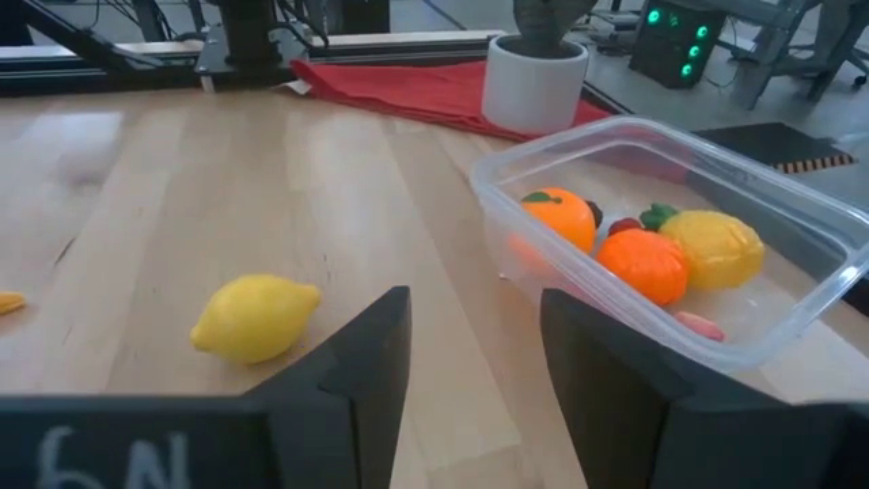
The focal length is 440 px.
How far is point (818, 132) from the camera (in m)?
2.458
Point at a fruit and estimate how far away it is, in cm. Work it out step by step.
Position in the image: (249, 328)
Edge pixels: (205, 306), (303, 331)
Size in pixels = √((303 - 205)² + (331 - 306)²) = 101 px
Actual size ≈ 4.8 cm
Distance = focal length × actual size / size in pixels = 440 × 4.8 / 101 = 20.9 cm
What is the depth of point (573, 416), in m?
0.087
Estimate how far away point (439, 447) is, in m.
0.200
